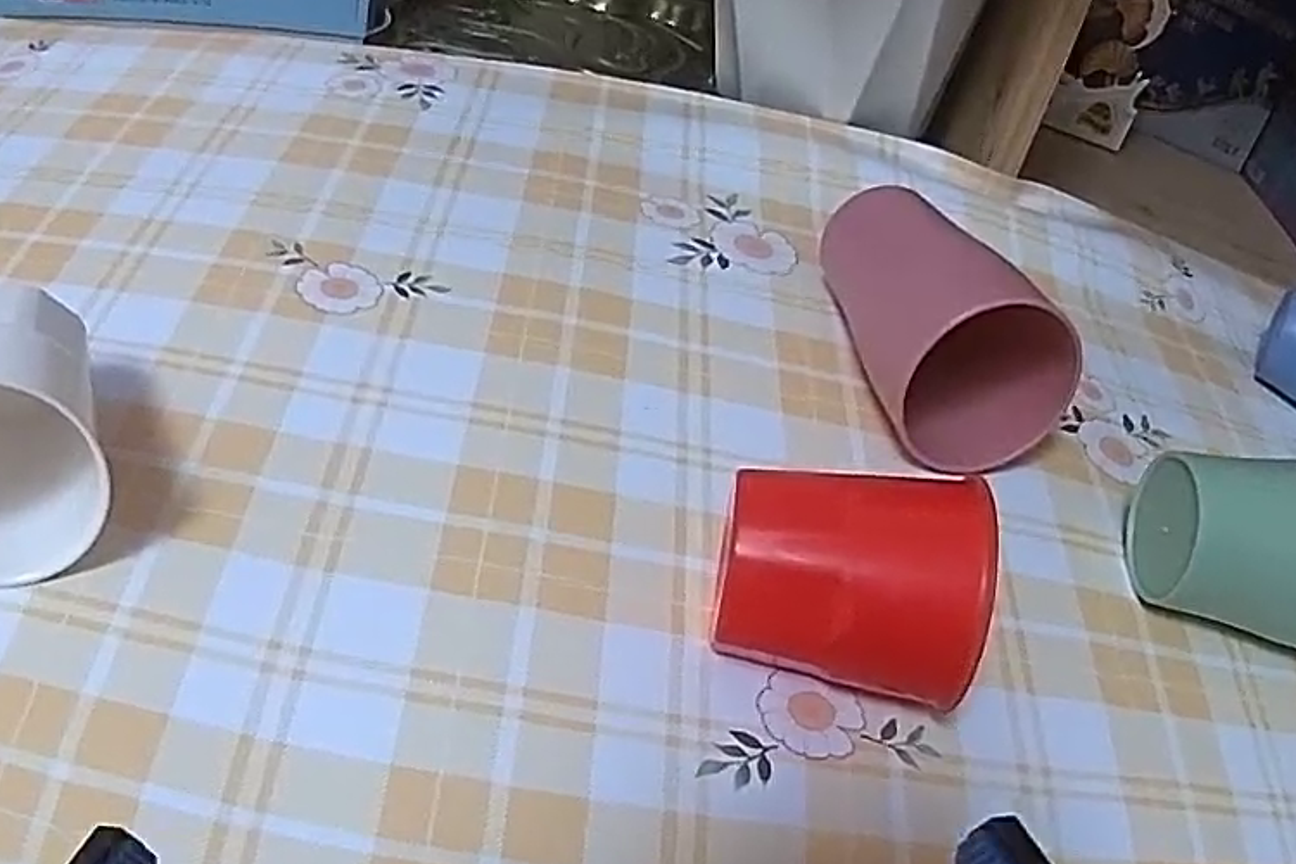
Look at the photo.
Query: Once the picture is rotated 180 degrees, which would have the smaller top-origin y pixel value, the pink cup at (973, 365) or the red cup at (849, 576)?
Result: the red cup
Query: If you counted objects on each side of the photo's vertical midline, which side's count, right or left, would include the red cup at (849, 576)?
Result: right
